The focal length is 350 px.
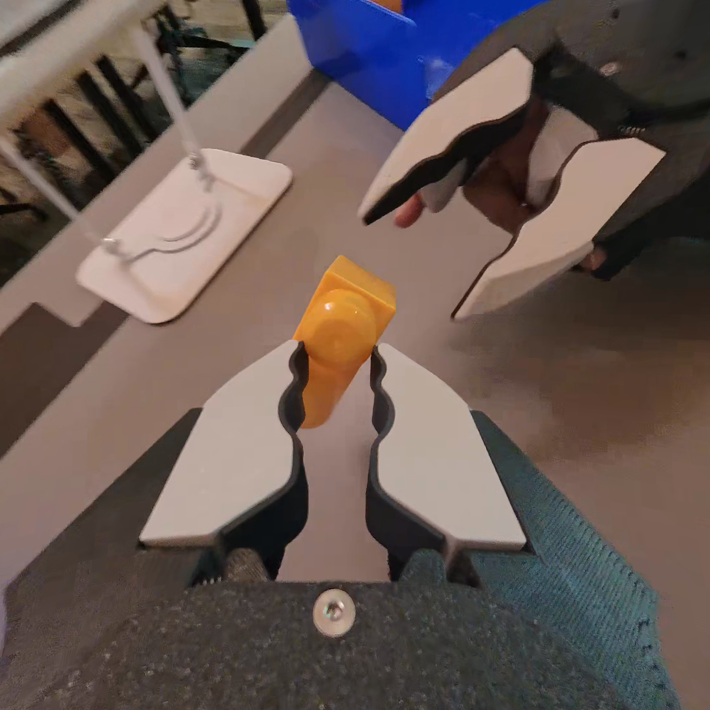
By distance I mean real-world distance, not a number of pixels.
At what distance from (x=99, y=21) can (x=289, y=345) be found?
0.291 meters

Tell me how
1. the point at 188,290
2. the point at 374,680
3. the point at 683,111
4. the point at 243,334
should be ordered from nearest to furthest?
the point at 374,680 < the point at 683,111 < the point at 243,334 < the point at 188,290

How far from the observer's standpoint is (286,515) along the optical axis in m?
0.069

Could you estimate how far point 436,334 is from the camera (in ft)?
0.882

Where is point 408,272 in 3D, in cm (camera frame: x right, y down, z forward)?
(4.5, -6.9, 30.1)

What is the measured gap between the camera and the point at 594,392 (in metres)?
0.229

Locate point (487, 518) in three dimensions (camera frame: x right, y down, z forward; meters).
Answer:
(0.025, 0.031, 0.066)

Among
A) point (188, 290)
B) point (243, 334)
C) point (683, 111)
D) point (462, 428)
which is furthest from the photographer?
point (188, 290)

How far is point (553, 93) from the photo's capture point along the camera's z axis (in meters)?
0.162

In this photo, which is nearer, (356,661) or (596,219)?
(356,661)

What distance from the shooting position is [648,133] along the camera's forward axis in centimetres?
14.2

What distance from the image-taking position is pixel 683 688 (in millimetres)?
159

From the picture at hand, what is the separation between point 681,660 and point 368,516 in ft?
0.676

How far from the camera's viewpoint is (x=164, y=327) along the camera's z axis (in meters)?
0.323

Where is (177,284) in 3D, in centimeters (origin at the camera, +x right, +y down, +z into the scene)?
(-17.6, -6.9, 34.0)

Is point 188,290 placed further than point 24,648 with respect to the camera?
Yes

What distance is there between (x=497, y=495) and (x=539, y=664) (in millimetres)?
30

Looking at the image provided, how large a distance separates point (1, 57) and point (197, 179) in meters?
0.198

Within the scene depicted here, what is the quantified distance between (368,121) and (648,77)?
1.072 feet

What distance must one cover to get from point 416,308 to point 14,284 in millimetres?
466

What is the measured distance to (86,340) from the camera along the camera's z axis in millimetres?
333

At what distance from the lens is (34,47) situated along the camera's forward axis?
221 mm
